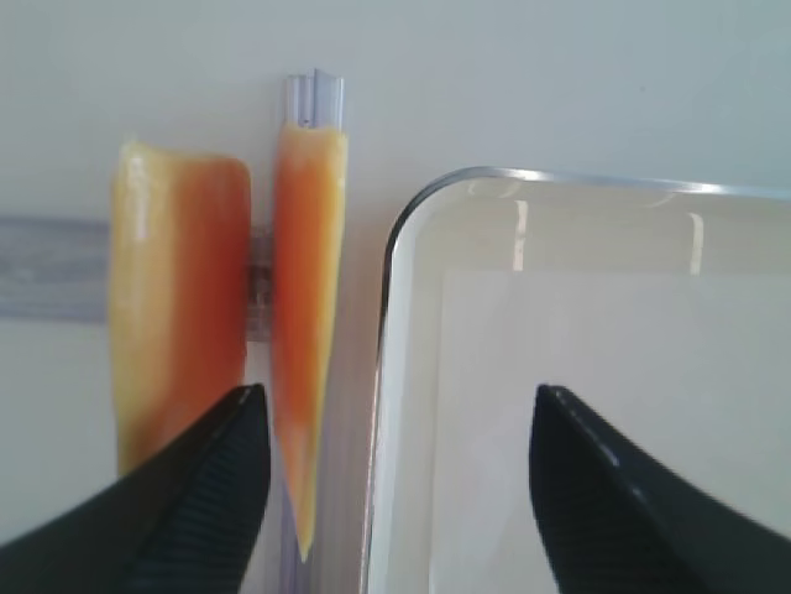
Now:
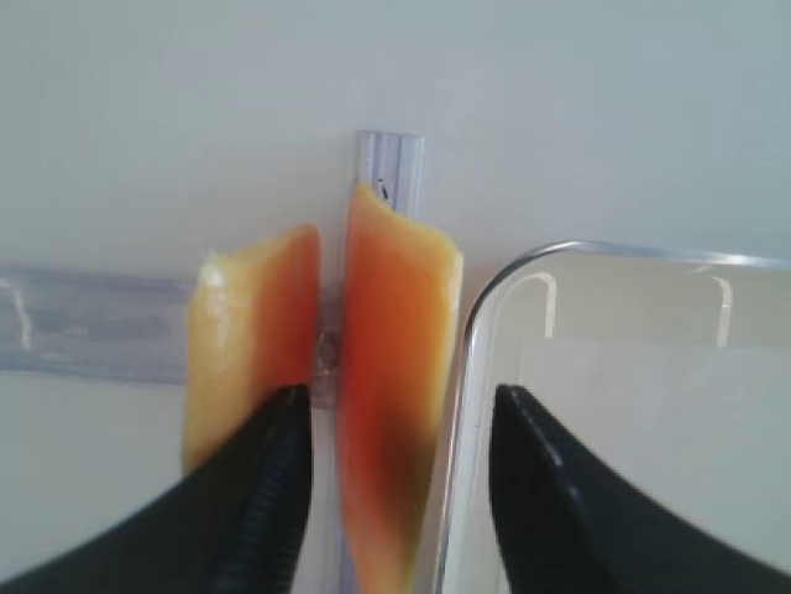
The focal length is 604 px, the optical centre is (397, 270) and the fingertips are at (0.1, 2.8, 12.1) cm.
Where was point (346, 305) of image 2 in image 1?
[275, 239]
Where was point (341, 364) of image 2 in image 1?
[273, 297]
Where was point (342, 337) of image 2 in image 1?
[273, 270]
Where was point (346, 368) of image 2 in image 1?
[276, 298]
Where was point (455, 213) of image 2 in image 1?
[376, 150]
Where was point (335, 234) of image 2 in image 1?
[265, 175]
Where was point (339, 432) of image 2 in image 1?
[273, 363]
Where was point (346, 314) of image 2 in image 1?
[275, 248]
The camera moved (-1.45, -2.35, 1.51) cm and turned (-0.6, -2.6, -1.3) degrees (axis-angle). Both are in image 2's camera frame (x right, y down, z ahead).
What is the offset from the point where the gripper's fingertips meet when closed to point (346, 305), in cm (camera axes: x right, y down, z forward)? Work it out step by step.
Match in image 1: (275, 239)
Lens distortion: small
Without the rotation = (275, 239) rotated by (0.6, 2.6, 1.3) degrees = (304, 230)
Shift in y = 230 − 305 = -75 px
Pixels from centre = 230 − 270 = -40 px
Depth = (focal length × move down − pixels from centre × move ahead) ÷ shift = (604 × (-2.35) − (-40) × 1.51) ÷ (-75) = (-1419.4 − (-60.4)) ÷ (-75) = -1359 ÷ (-75) = 18.1 cm
Right of the camera = (x − centre x) × depth ÷ focal length = (346 − 397) × 18.1 ÷ 604 = -1.5 cm
Down from the camera = (y − centre y) × depth ÷ focal length = (305 − 270) × 18.1 ÷ 604 = 1.0 cm
Offset = (right, down, depth) − fingertips = (-1.5, 1.0, 18.1) − (0.1, 2.8, 12.1) = (-1.6, -1.8, 6.0) cm
Between the fingers? no
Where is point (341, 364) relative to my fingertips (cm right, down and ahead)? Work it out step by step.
Match in image 1: (273, 297)
Lens distortion: small
Without the rotation = (273, 297) rotated by (0.6, 2.6, 1.3) degrees = (301, 288)
Shift in y = 288 − 364 = -76 px
Pixels from centre = 288 − 270 = 18 px
Depth = (focal length × move down − pixels from centre × move ahead) ÷ shift = (604 × (-2.35) − 18 × 1.51) ÷ (-76) = (-1419.4 − 27.18) ÷ (-76) = -1446.58 ÷ (-76) = 19.0 cm
Right of the camera = (x − centre x) × depth ÷ focal length = (341 − 397) × 19.0 ÷ 604 = -1.8 cm
Down from the camera = (y − centre y) × depth ÷ focal length = (364 − 270) × 19.0 ÷ 604 = 3.0 cm
Offset = (right, down, depth) − fingertips = (-1.8, 3.0, 19.0) − (0.1, 2.8, 12.1) = (-1.9, 0.2, 6.9) cm
Between the fingers? no
